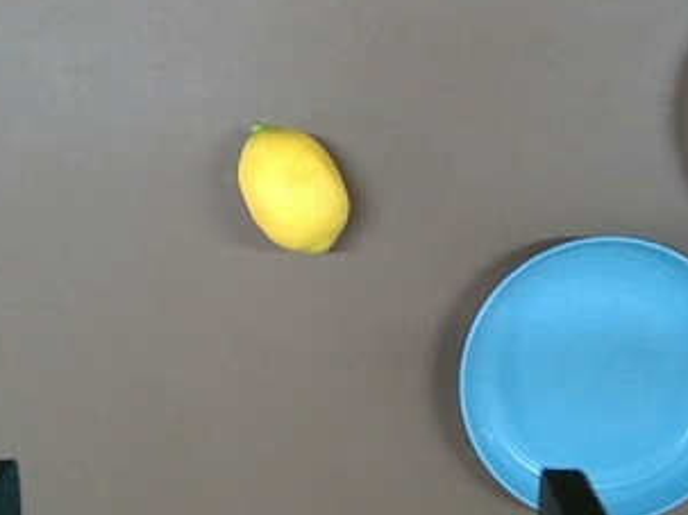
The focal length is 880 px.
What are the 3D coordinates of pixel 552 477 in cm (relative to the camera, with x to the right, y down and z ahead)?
(3.4, 3.6, 14.9)

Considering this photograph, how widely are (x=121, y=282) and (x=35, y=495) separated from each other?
0.17 m

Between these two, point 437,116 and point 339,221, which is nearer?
point 339,221

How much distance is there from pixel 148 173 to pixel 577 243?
0.30 m

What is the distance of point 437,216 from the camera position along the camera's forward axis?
2.007ft

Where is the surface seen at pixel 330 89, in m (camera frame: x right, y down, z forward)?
(-0.009, -0.116, 0.598)

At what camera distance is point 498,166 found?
60.6 cm

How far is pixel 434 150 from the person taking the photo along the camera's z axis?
0.60 m

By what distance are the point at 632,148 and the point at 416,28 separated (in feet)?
0.56

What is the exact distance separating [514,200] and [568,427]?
0.16m

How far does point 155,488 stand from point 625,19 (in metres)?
0.47

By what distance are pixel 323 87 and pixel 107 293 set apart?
0.685ft

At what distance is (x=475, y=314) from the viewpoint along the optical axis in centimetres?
62.3

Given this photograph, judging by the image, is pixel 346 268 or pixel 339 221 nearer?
pixel 339 221

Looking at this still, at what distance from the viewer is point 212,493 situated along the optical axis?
64.2 cm

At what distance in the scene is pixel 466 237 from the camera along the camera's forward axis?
24.18 inches

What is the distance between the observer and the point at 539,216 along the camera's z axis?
612 mm

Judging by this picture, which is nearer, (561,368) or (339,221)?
(339,221)

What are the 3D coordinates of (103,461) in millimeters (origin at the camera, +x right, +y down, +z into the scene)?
(-171, 144, 638)

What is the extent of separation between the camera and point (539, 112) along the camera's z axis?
600 mm

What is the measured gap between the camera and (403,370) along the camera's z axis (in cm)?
62.9
